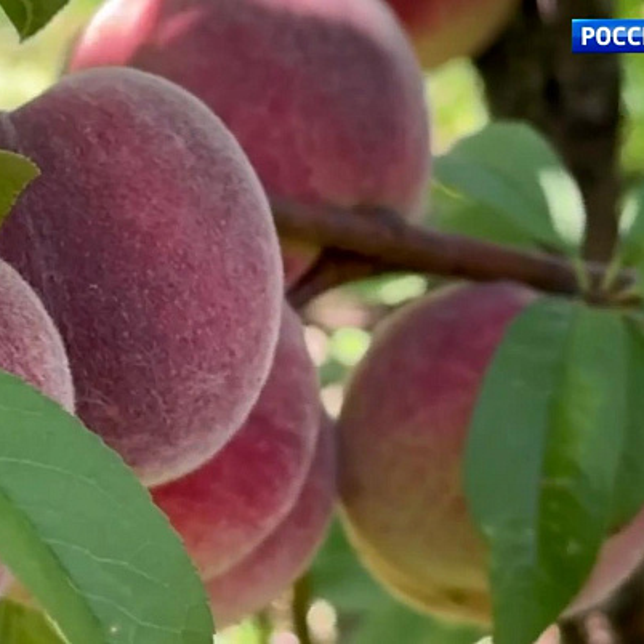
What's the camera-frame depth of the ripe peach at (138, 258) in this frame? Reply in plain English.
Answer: Its depth is about 34.6 cm.
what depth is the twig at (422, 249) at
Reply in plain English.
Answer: 50.3 cm.
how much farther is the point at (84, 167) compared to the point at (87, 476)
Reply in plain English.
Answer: by 5.9 cm
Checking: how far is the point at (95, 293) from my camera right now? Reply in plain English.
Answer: 34.5 cm or so.
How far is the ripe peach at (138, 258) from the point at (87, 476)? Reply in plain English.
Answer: Approximately 5.9 cm.
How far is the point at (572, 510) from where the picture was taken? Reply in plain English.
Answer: That's 45.9 cm.
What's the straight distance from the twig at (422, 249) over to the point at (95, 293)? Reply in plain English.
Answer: approx 17.2 cm
